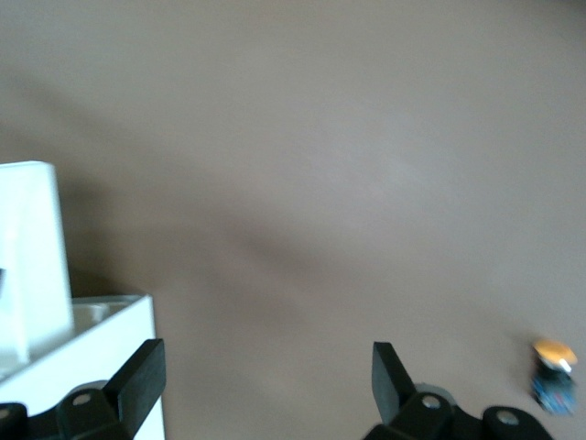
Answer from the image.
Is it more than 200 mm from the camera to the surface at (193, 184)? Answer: yes
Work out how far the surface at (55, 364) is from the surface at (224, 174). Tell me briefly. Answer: Around 277 mm, point to point.
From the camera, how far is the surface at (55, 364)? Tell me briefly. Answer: 332 mm or so.
